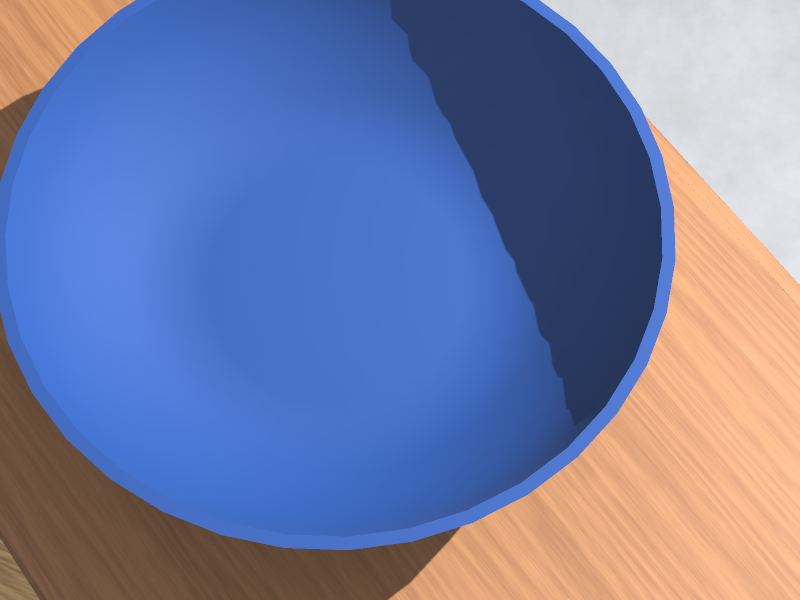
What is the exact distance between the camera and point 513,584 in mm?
417

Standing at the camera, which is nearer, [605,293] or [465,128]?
[605,293]

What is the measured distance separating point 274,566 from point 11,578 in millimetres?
644

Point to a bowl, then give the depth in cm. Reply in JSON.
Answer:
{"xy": [334, 259], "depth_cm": 44.7}

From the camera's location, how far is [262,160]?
458 mm

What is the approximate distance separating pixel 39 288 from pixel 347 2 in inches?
4.18

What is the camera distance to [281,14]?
456mm

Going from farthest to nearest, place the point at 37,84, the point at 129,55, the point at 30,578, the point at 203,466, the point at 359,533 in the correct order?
the point at 30,578, the point at 37,84, the point at 129,55, the point at 203,466, the point at 359,533

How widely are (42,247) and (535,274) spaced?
118mm

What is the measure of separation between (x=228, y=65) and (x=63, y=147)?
4.9cm

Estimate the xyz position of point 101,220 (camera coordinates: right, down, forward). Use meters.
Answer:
(-0.072, -0.019, 0.440)

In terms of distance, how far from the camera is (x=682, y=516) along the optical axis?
0.42 meters

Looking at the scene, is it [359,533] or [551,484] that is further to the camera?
[551,484]

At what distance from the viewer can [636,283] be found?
0.42 meters

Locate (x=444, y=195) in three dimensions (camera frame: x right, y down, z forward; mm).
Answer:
(11, -26, 454)

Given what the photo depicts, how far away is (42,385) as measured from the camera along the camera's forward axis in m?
0.40

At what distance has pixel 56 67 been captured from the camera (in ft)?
1.56

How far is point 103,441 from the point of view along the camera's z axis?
40.0 cm
